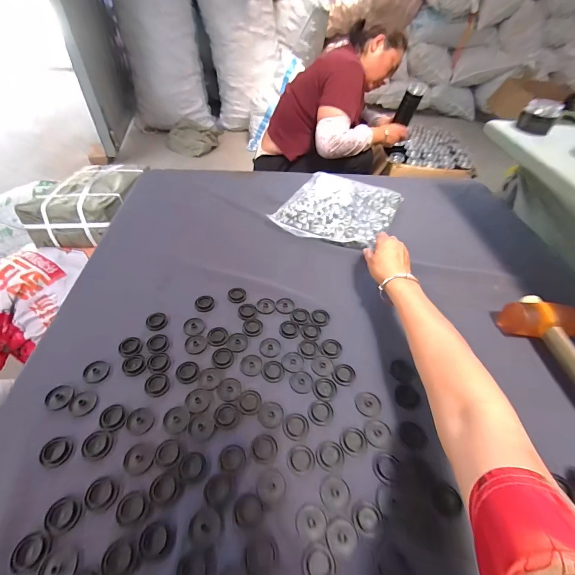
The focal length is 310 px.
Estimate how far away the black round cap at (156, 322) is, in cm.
49.9
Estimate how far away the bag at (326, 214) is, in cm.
72.0
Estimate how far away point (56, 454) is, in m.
0.36
